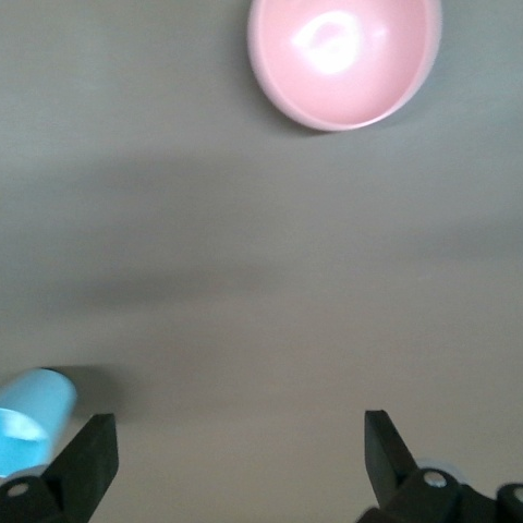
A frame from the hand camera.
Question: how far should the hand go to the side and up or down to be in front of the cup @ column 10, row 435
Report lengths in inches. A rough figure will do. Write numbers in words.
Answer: left by nine inches; down by five inches

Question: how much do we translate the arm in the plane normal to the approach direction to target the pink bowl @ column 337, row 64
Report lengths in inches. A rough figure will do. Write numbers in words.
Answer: right by three inches; up by eight inches

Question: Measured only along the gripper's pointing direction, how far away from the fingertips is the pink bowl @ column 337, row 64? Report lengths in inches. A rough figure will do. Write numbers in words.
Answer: eight inches

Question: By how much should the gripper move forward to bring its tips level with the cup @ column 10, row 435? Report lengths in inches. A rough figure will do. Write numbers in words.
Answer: nine inches

